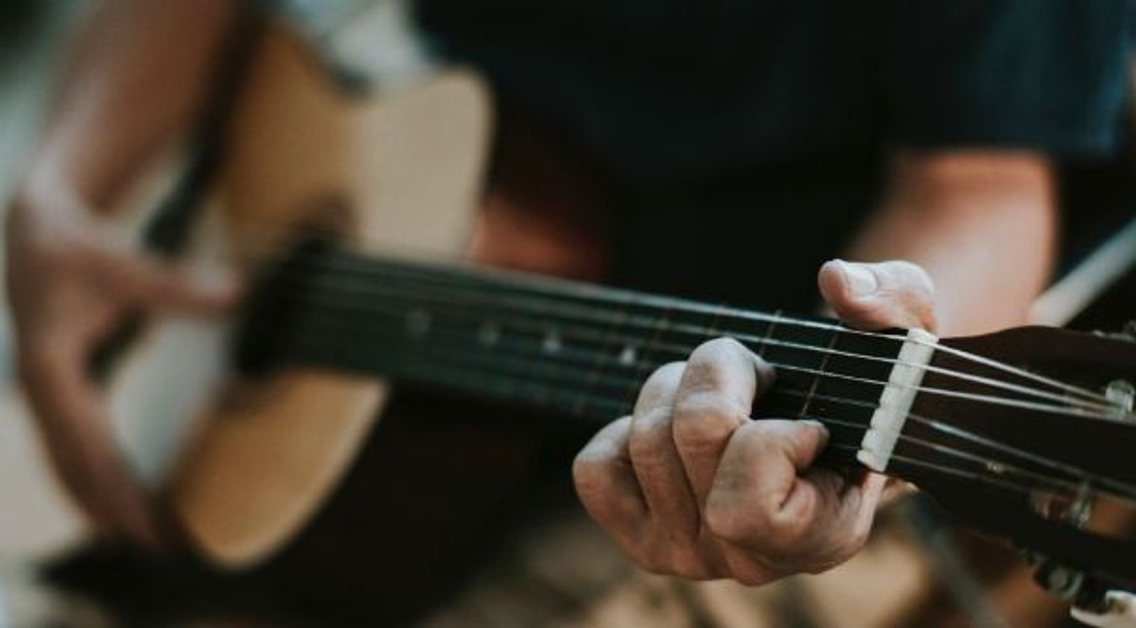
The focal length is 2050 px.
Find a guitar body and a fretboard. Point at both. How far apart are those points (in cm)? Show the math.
Guitar body: pixel (245, 227), depth ≈ 133.0 cm
Fretboard: pixel (548, 341), depth ≈ 101.9 cm
Offset in the image plane ≈ 21.1 cm
Depth offset = 133.0 - 101.9 = 31.1 cm
Distance = sqrt(offset in the image plane^2 + depth offset^2) = sqrt(21.1^2 + 31.1^2) = 37.6 cm
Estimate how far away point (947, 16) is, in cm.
105.6
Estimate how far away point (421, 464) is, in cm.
115.9
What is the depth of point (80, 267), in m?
1.283
